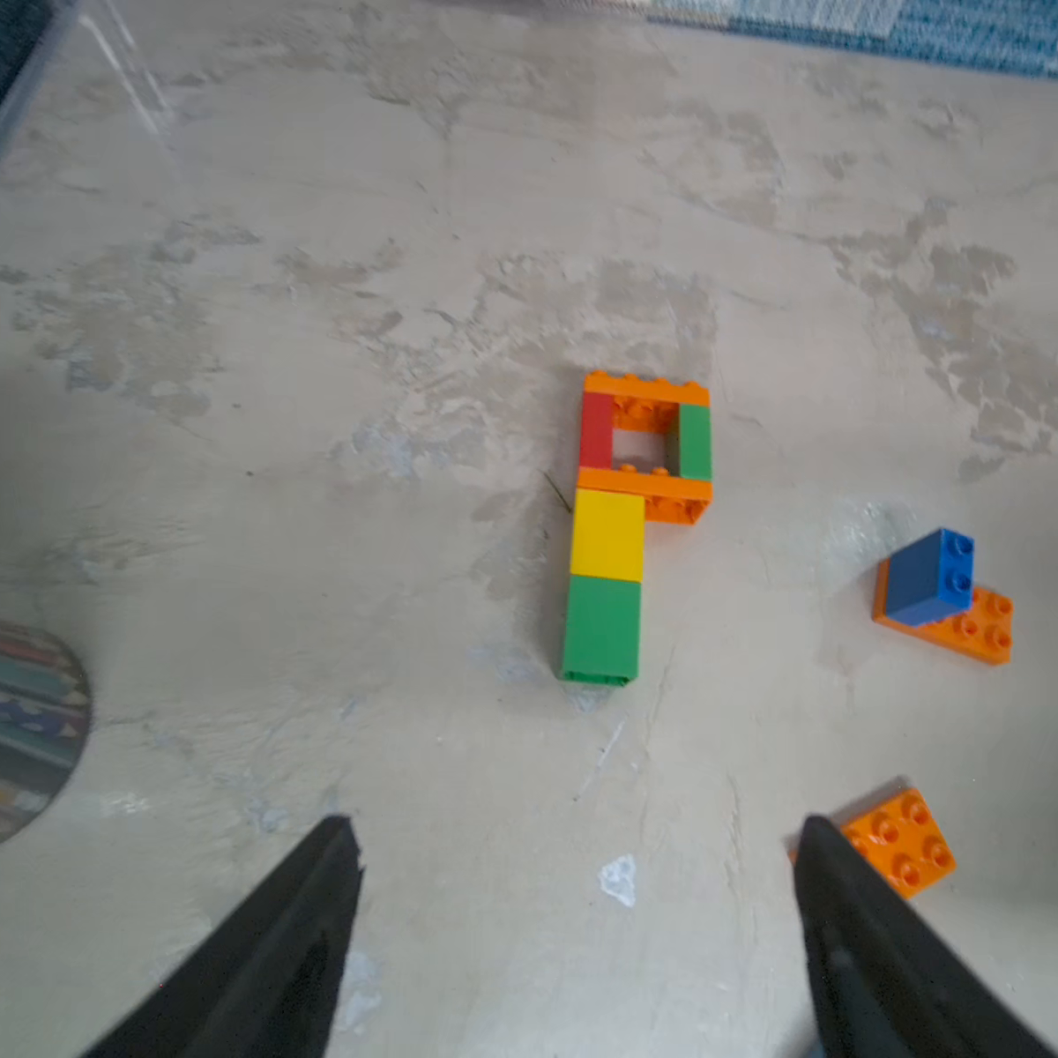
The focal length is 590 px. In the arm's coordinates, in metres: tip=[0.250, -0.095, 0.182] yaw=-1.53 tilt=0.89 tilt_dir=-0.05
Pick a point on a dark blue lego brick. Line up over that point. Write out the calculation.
Dark blue lego brick: pixel (927, 592)
Where the gripper would land: (534, 813)
Error right in the image ≈ 0.173 m
Error up in the image ≈ 0.083 m
Image right, in the arm's axes = (cos(yaw), sin(yaw)) = (cos(-1.53), sin(-1.53)) = (0.041, -0.999)
Image up, in the arm's axes = (-sin(yaw), cos(yaw)) = (0.999, 0.041)
Move = error right × image right + error up × image up = 0.173 × (0.041, -0.999) + 0.083 × (0.999, 0.041) = (0.090, -0.169) m
Goal = tip + move = (0.250, -0.095) + (0.090, -0.169) = (0.340, -0.264) m
Length of the move = √(0.090² + (-0.169)²) = 0.191 m
Already lined up (within 0.02 m)? 0.191 ≥ 0.02, so no
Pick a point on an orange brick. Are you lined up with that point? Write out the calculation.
Orange brick: pixel (892, 835)
Where the gripper would land: (534, 813)
Error right in the image ≈ 0.153 m
Error up in the image ≈ -0.008 m
Image right, in the arm's axes = (cos(yaw), sin(yaw)) = (cos(-1.53), sin(-1.53)) = (0.041, -0.999)
Image up, in the arm's axes = (-sin(yaw), cos(yaw)) = (0.999, 0.041)
Move = error right × image right + error up × image up = 0.153 × (0.041, -0.999) + (-0.008) × (0.999, 0.041) = (-0.002, -0.153) m
Goal = tip + move = (0.250, -0.095) + (-0.002, -0.153) = (0.248, -0.248) m
Length of the move = √((-0.002)² + (-0.153)²) = 0.153 m
Lined up (within 0.02 m)? 0.153 ≥ 0.02, so no
